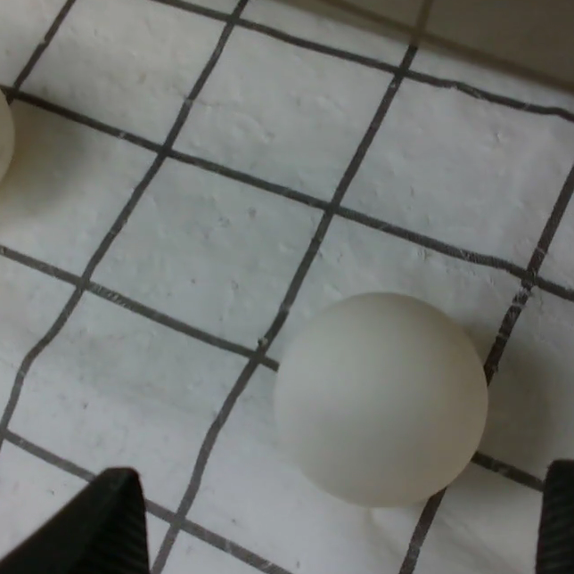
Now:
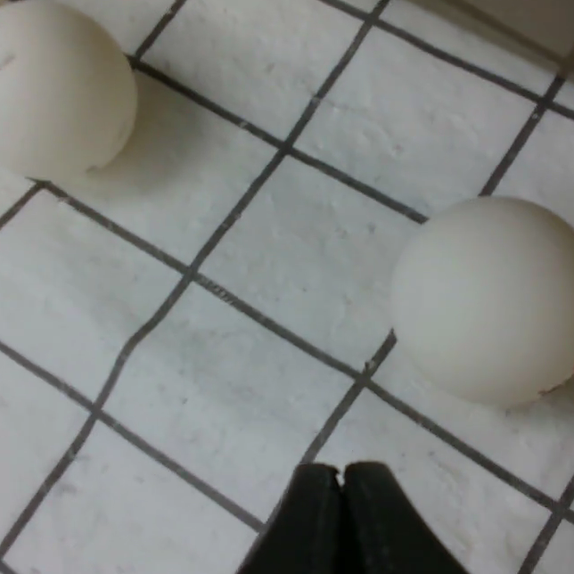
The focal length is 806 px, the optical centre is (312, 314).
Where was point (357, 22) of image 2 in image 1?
[220, 24]
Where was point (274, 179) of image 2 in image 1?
[156, 181]
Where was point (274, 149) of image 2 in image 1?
[153, 153]
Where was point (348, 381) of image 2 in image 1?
[243, 360]
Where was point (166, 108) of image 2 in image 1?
[45, 130]
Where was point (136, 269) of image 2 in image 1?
[30, 288]
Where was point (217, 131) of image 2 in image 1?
[98, 145]
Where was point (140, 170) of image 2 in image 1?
[26, 194]
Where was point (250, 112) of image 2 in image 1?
[128, 122]
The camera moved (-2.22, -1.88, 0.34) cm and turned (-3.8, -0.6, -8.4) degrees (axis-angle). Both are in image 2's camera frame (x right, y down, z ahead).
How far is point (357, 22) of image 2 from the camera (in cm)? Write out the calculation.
Match in image 1: (220, 24)
Lens distortion: small
Without the rotation = (220, 24) rotated by (3.8, 0.6, 8.4) degrees = (275, -48)
Shift in x = 275 - 357 = -82 px
Pixels from centre = 275 - 312 = -37 px
Depth = (focal length * move right - pixels from centre * move ahead) / shift = (806 * (-2.22) - (-37) * 0.34) / (-82) = (-1789.32 - (-12.58)) / (-82) = -1776.74 / (-82) = 21.7 cm
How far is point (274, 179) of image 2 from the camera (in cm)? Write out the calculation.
Match in image 1: (156, 181)
Lens distortion: small
Without the rotation = (156, 181) rotated by (3.8, 0.6, 8.4) degrees = (188, 105)
Shift in x = 188 - 274 = -86 px
Pixels from centre = 188 - 312 = -124 px
Depth = (focal length * move right - pixels from centre * move ahead) / shift = (806 * (-2.22) - (-124) * 0.34) / (-86) = (-1789.32 - (-42.16)) / (-86) = -1747.16 / (-86) = 20.3 cm
